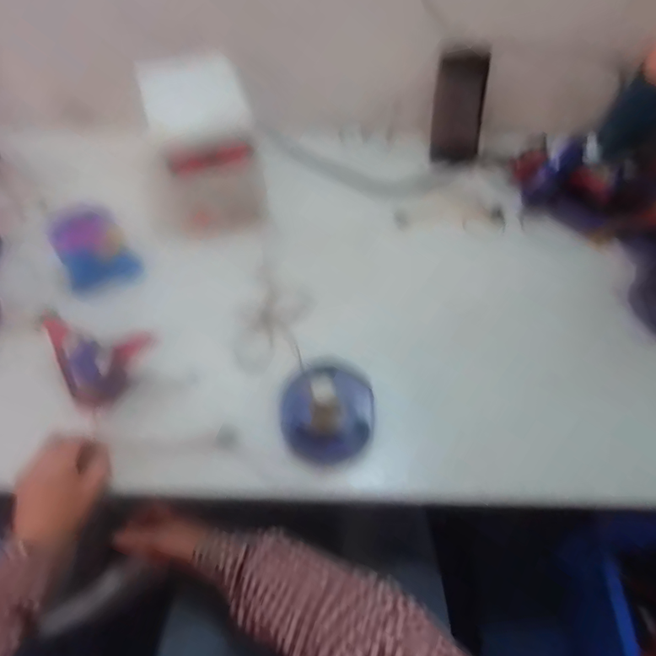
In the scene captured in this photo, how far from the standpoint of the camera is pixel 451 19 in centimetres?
65.4

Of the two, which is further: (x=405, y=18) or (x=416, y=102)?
(x=416, y=102)

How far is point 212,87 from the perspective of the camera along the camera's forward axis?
682 millimetres

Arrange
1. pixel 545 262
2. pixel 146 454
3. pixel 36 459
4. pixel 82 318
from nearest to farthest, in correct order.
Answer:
pixel 36 459, pixel 146 454, pixel 82 318, pixel 545 262

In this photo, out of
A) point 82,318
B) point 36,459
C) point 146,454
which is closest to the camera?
point 36,459

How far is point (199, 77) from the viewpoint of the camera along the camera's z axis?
0.671 metres

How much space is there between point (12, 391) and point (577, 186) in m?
0.826

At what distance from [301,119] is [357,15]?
15.4 centimetres

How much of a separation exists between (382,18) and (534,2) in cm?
19.8

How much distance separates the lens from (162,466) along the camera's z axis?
56.1 cm

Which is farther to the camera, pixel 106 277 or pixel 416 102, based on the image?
pixel 416 102

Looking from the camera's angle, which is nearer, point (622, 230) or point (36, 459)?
point (36, 459)

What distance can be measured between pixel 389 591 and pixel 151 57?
0.685 m

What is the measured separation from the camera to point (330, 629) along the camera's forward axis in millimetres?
418

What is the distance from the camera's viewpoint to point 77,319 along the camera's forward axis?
0.649 meters

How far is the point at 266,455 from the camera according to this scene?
54.9 centimetres

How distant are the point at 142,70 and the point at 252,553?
61.4 centimetres

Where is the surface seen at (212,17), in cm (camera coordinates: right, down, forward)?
(-15.1, -40.7, 63.3)

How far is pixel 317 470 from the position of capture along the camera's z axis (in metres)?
0.528

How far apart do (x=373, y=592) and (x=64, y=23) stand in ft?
2.358

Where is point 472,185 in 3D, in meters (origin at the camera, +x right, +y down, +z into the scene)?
(0.203, -0.199, 0.677)

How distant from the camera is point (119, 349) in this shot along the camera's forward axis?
0.557 metres

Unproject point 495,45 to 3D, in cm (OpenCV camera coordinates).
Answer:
(23.4, -39.5, 67.6)
